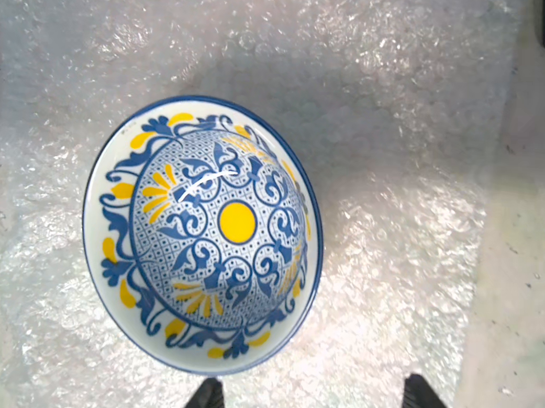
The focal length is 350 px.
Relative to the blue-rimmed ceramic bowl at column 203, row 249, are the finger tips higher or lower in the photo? Lower
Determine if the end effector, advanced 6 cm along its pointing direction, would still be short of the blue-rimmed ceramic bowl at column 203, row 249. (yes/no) Yes
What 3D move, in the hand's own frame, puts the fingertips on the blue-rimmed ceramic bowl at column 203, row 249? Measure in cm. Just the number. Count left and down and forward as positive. [+5.6, +3.0, +9.8]
